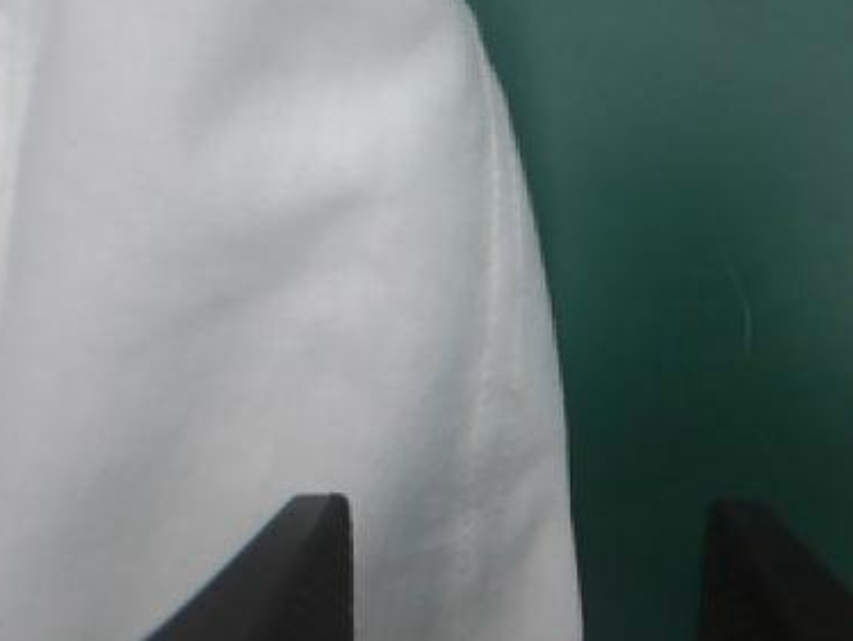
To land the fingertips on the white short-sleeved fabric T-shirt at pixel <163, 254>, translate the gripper 53 mm left, 19 mm up and 53 mm forward.
